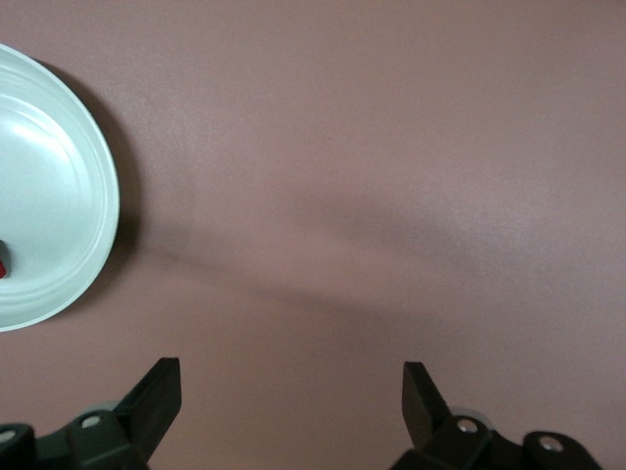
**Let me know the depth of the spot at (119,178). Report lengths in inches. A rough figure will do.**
11 inches

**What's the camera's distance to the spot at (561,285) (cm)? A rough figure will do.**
32 centimetres

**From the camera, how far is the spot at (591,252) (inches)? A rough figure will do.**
13 inches

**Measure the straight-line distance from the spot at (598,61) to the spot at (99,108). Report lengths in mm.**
379 millimetres

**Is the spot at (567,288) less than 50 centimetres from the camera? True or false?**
true

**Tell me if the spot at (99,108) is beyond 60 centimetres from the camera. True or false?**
false

